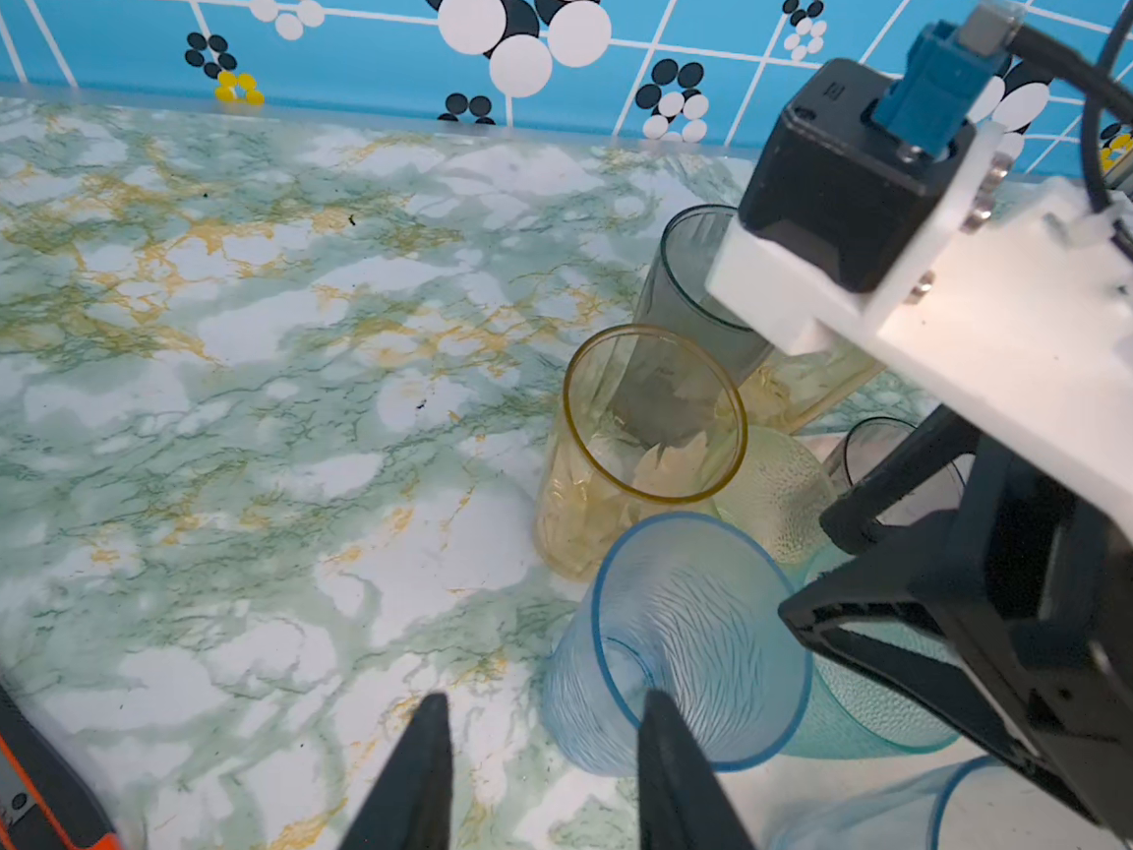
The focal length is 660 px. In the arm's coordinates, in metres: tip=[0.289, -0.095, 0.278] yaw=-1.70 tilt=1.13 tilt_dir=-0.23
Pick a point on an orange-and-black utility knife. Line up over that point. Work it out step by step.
Orange-and-black utility knife: pixel (25, 809)
Where the gripper would land: (418, 840)
Offset right in the picture ≈ -0.163 m
Offset up in the picture ≈ 0.010 m
Picture right, in the arm's axes = (cos(yaw), sin(yaw)) = (cos(-1.70), sin(-1.70)) = (-0.129, -0.992)
Picture up, in the arm's axes = (-sin(yaw), cos(yaw)) = (0.992, -0.129)
Move = offset right * picture right + offset up * picture up = -0.163 * (-0.129, -0.992) + 0.010 * (0.992, -0.129) = (0.031, 0.160) m
Goal = tip + move = (0.289, -0.095) + (0.031, 0.160) = (0.320, 0.065) m
Length of the move = sqrt(0.031^2 + 0.160^2) = 0.163 m
Lined up already (within 0.02 m)? 0.163 >= 0.02, so no
